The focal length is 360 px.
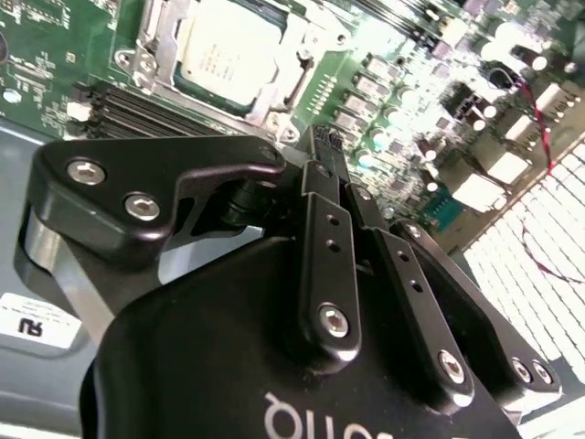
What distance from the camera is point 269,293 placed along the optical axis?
7.8 centimetres

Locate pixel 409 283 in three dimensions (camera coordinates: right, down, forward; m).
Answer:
(0.030, 0.017, 0.093)

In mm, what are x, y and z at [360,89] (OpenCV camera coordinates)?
(36, -66, 184)

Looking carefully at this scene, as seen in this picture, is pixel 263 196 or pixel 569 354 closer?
pixel 263 196

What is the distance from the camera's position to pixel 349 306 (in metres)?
0.075

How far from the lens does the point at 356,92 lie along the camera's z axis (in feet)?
0.624

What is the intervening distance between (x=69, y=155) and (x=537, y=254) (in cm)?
18.8

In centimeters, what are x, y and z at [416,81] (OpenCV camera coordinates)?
(6.6, -7.1, 18.8)

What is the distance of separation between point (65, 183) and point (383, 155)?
0.585 feet

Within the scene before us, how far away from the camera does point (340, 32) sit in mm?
174

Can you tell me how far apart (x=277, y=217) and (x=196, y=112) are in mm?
107

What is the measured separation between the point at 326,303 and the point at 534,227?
15.1 centimetres

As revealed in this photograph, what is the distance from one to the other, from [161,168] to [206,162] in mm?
14

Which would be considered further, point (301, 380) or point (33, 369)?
point (33, 369)

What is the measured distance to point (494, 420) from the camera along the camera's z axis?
3.04 inches

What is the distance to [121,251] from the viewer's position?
71 mm

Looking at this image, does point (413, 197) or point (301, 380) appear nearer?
point (301, 380)

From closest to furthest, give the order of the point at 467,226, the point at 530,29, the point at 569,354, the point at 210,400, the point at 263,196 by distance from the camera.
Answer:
the point at 210,400 → the point at 263,196 → the point at 569,354 → the point at 530,29 → the point at 467,226

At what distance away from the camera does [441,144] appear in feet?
0.677

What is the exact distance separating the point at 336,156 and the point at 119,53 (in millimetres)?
123

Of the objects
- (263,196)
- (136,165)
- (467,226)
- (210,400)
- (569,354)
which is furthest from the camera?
(467,226)

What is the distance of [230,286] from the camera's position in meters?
0.074

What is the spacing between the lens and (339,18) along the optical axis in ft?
0.559
